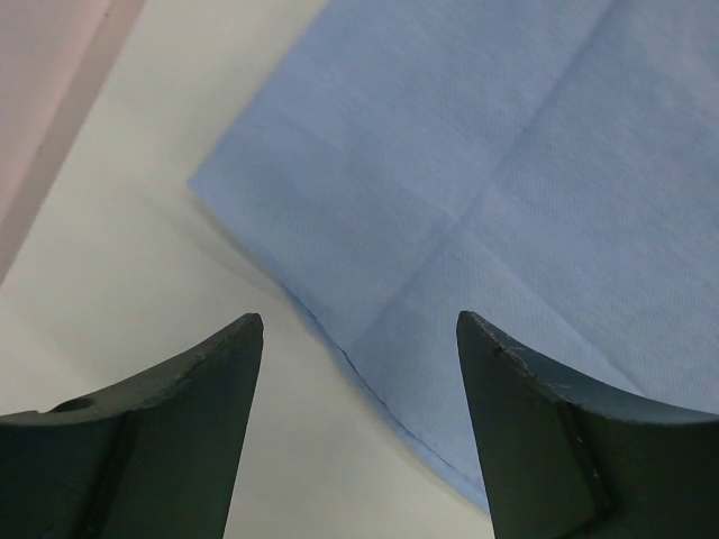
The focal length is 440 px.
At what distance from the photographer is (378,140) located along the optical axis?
185 millimetres

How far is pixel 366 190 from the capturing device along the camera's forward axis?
0.613 feet

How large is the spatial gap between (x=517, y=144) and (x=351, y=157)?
70 millimetres

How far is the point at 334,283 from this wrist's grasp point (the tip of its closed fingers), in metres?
0.043

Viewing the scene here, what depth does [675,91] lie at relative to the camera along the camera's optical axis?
6.44 inches

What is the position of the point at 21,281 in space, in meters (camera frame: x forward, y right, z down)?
(0.216, -0.170, 0.007)

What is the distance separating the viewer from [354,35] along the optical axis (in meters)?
0.185

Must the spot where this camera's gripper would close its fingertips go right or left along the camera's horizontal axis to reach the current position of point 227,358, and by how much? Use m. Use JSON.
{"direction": "left", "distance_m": 0.032}

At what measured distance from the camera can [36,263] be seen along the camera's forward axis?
214 mm

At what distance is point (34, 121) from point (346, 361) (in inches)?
7.43

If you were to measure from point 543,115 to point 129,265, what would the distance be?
198mm

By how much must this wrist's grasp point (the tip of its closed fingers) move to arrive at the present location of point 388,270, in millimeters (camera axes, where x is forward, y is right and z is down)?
(37, 15, -17)

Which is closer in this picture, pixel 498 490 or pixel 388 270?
pixel 498 490

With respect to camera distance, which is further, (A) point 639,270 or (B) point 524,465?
(A) point 639,270

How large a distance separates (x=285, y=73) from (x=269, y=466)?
0.180 metres

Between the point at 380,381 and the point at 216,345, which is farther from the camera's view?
the point at 380,381

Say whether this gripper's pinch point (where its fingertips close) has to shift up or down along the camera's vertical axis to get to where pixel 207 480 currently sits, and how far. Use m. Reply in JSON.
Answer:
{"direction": "down", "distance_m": 0.030}

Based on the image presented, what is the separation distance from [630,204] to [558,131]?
41mm

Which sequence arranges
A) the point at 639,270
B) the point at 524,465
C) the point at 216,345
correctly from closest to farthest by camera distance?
the point at 524,465 < the point at 216,345 < the point at 639,270

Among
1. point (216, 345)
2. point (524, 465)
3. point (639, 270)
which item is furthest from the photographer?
point (639, 270)

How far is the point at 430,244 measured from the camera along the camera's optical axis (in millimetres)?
183

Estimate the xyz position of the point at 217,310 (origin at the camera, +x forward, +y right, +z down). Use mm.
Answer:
(200, -66, 20)

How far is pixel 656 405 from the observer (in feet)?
0.231

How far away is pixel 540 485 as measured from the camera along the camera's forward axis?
0.080 metres

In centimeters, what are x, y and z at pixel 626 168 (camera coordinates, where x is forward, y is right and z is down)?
(16.8, 10.6, -3.9)

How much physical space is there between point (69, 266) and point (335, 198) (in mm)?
138

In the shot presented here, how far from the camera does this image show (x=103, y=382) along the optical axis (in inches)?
8.28
